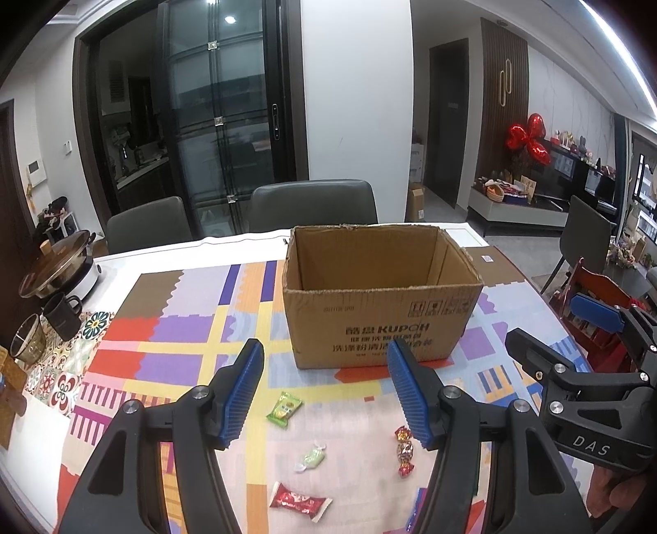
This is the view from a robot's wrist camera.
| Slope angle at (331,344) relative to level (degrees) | 89 deg |
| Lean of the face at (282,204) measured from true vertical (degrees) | 28 deg |
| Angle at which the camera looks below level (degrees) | 35 deg |
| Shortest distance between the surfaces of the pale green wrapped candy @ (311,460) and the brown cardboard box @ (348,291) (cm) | 11.1 centimeters |
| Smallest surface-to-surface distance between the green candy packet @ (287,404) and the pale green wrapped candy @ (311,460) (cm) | 4.5 centimeters |
